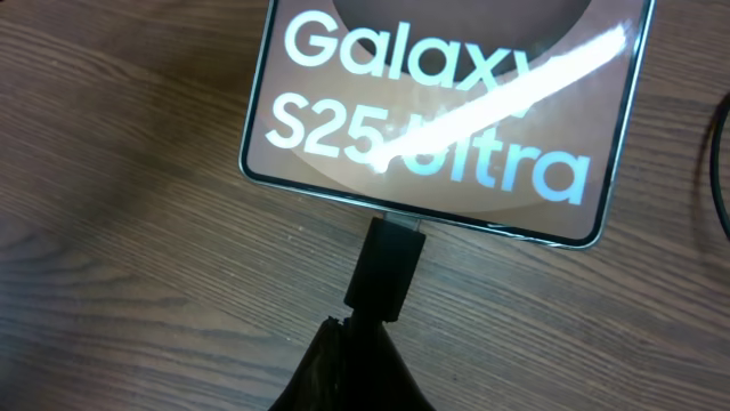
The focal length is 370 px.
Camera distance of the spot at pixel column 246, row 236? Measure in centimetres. Approx. 28.6 cm.
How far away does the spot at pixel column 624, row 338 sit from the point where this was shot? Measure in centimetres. Approx. 25.3 cm.
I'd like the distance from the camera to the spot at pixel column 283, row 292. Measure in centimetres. Approx. 27.5 cm.
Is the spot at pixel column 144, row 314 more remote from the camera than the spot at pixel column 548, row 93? Yes.
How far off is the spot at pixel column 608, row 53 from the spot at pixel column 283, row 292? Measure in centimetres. Approx. 24.8 cm.
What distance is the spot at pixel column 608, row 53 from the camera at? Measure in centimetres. Approx. 7.2 cm.
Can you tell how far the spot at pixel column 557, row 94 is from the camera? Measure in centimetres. Approx. 7.3 cm.
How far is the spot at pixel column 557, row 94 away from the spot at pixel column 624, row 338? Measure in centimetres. Approx. 25.7 cm.
